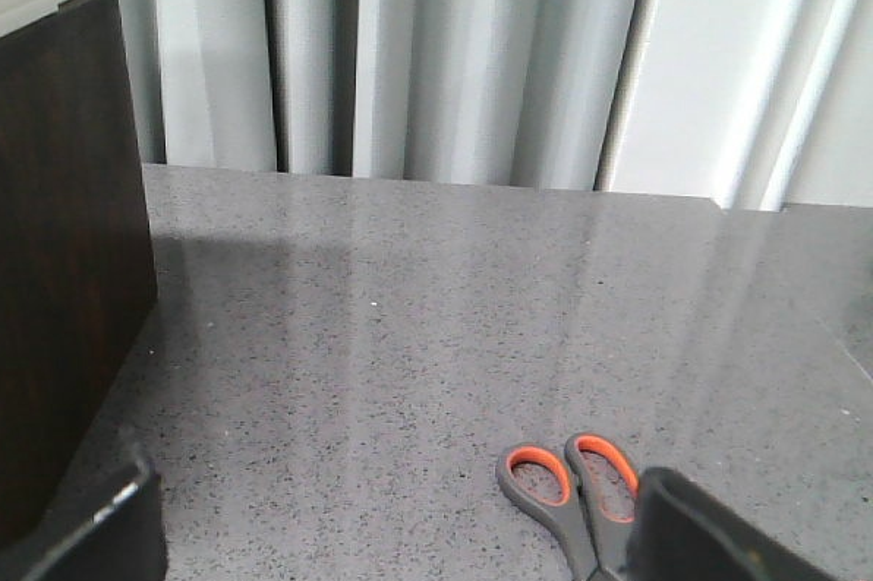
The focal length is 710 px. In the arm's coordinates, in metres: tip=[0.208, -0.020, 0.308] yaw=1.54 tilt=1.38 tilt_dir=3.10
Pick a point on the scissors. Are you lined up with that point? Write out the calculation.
Scissors: at (592, 534)
Spot straight below the gripper: below the picture
Offset right in the picture ≈ 0.095 m
Offset up in the picture ≈ 0.164 m
Picture right, in the arm's axes = (cos(yaw), sin(yaw)) = (cos(1.54), sin(1.54)) = (0.031, 1.000)
Picture up, in the arm's axes = (-sin(yaw), cos(yaw)) = (-1.000, 0.031)
Move = offset right × picture right + offset up × picture up = 0.095 × (0.031, 1.000) + 0.164 × (-1.000, 0.031) = (-0.161, 0.100) m
Goal = tip + move = (0.208, -0.020) + (-0.161, 0.100) = (0.047, 0.080) m
Distance to move = √((-0.161)² + 0.100²) = 0.190 m
Lined up (within 0.02 m)? 0.190 ≥ 0.02, so no
